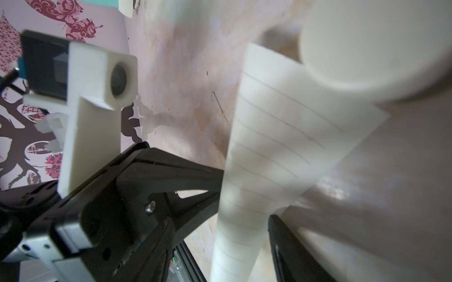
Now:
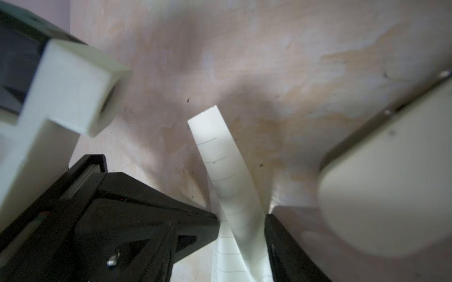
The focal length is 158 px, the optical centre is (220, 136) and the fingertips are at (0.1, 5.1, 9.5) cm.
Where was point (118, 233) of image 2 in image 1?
[147, 183]
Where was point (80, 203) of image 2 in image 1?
[122, 166]
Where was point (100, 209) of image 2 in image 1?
[134, 167]
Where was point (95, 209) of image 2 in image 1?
[131, 168]
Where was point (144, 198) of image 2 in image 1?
[169, 162]
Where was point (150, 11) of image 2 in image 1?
[170, 19]
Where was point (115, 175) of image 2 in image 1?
[149, 150]
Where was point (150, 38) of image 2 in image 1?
[173, 36]
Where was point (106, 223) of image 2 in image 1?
[138, 176]
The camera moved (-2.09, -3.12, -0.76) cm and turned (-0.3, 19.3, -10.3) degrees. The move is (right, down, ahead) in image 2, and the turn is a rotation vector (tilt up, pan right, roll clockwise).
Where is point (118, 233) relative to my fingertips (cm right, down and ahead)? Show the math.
Same point in image 1: (147, 183)
Lens distortion: small
With the camera's turn undone = (147, 183) rotated by (0.3, -19.3, 10.3) degrees = (57, 172)
Disparity in x = 57 − 118 = -61 px
Pixels from centre = 57 − 220 = -163 px
Depth = (focal length × move right − pixels from centre × move ahead) / disparity = (158 × (-2.09) − (-163) × (-0.76)) / (-61) = (-330.22 − 123.88) / (-61) = -454.1 / (-61) = 7.4 cm
Right of the camera ≈ -4.8 cm
Down from the camera ≈ 4.2 cm
From the fingertips = (right, down, depth) − fingertips = (-4.8, 4.2, 7.4) − (0.1, 5.1, 9.5) = (-4.9, -0.9, -2.1) cm
Between the fingers? maybe
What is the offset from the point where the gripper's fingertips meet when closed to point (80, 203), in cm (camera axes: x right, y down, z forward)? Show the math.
Same point in image 1: (122, 166)
Lens distortion: small
With the camera's turn undone = (122, 166) rotated by (0.3, -19.3, 10.3) degrees = (19, 145)
Disparity in x = 19 − 80 = -61 px
Pixels from centre = 19 − 220 = -201 px
Depth = (focal length × move right − pixels from centre × move ahead) / disparity = (158 × (-2.09) − (-201) × (-0.76)) / (-61) = (-330.22 − 152.76) / (-61) = -482.98 / (-61) = 7.9 cm
Right of the camera ≈ -7.0 cm
Down from the camera ≈ 3.1 cm
From the fingertips = (right, down, depth) − fingertips = (-7.0, 3.1, 7.9) − (0.1, 5.1, 9.5) = (-7.1, -2.0, -1.6) cm
Between the fingers? no
